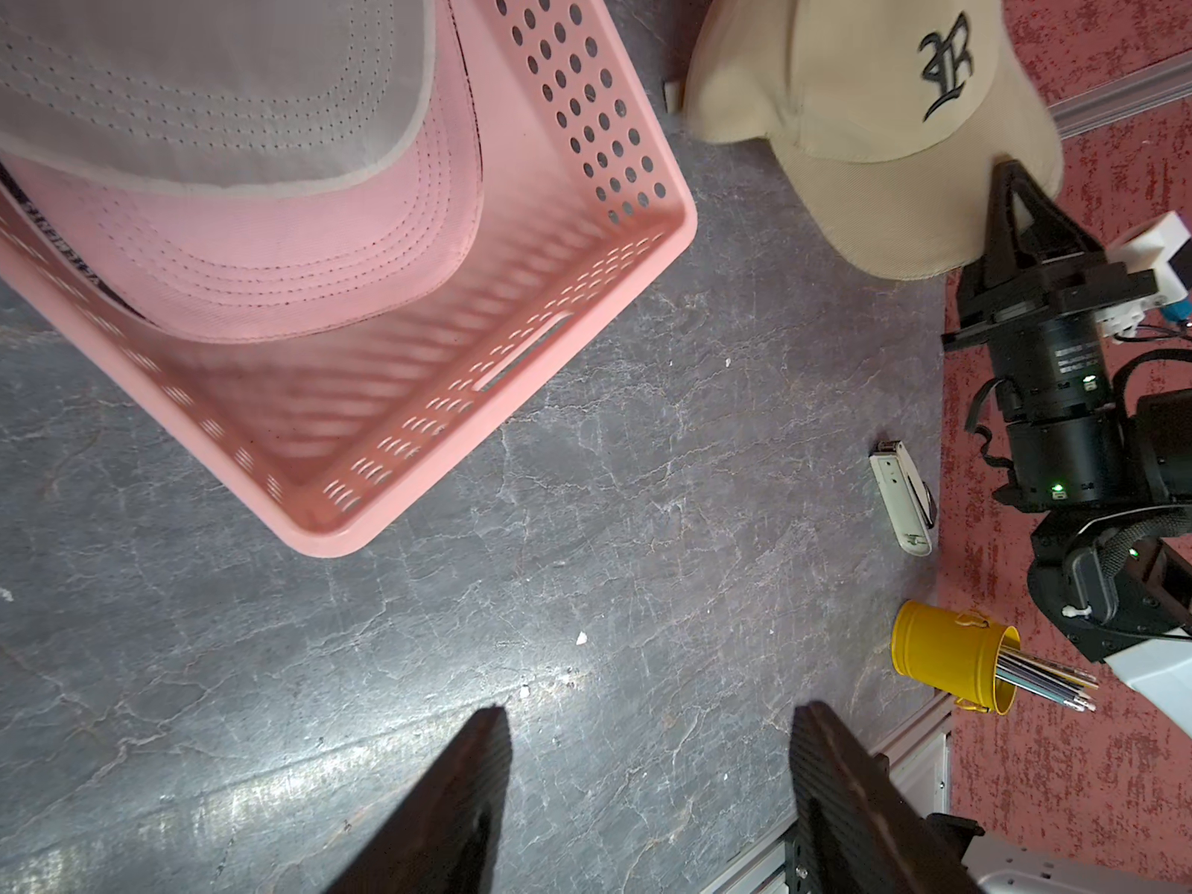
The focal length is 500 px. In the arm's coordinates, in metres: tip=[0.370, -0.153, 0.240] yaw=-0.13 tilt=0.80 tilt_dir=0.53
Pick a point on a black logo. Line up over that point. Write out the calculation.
Black logo: at (951, 48)
Spot straight below the gripper: (384, 538)
Offset right in the image ≈ 0.266 m
Offset up in the image ≈ 0.266 m
Image right, in the arm's axes = (cos(yaw), sin(yaw)) = (cos(-0.13), sin(-0.13)) = (0.992, -0.130)
Image up, in the arm's axes = (-sin(yaw), cos(yaw)) = (0.130, 0.992)
Move = offset right × image right + offset up × image up = 0.266 × (0.992, -0.130) + 0.266 × (0.130, 0.992) = (0.298, 0.229) m
Goal = tip + move = (0.370, -0.153) + (0.298, 0.229) = (0.668, 0.076) m
Distance to move = √(0.298² + 0.229²) = 0.376 m
Already lined up (within 0.02 m)? 0.376 ≥ 0.02, so no
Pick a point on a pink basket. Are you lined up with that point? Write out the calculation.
Pink basket: at (331, 423)
Spot straight below the gripper: (384, 538)
Offset right in the image ≈ -0.025 m
Offset up in the image ≈ 0.058 m
Image right, in the arm's axes = (cos(yaw), sin(yaw)) = (cos(-0.13), sin(-0.13)) = (0.992, -0.130)
Image up, in the arm's axes = (-sin(yaw), cos(yaw)) = (0.130, 0.992)
Move = offset right × image right + offset up × image up = -0.025 × (0.992, -0.130) + 0.058 × (0.130, 0.992) = (-0.017, 0.061) m
Goal = tip + move = (0.370, -0.153) + (-0.017, 0.061) = (0.353, -0.092) m
Distance to move = √((-0.017)² + 0.061²) = 0.063 m
Lined up (within 0.02 m)? 0.063 ≥ 0.02, so no
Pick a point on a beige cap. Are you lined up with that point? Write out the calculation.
Beige cap: at (887, 94)
Spot straight below the gripper: (384, 538)
Offset right in the image ≈ 0.254 m
Offset up in the image ≈ 0.251 m
Image right, in the arm's axes = (cos(yaw), sin(yaw)) = (cos(-0.13), sin(-0.13)) = (0.992, -0.130)
Image up, in the arm's axes = (-sin(yaw), cos(yaw)) = (0.130, 0.992)
Move = offset right × image right + offset up × image up = 0.254 × (0.992, -0.130) + 0.251 × (0.130, 0.992) = (0.285, 0.216) m
Goal = tip + move = (0.370, -0.153) + (0.285, 0.216) = (0.655, 0.063) m
Distance to move = √(0.285² + 0.216²) = 0.358 m
Lined up (within 0.02 m)? 0.358 ≥ 0.02, so no
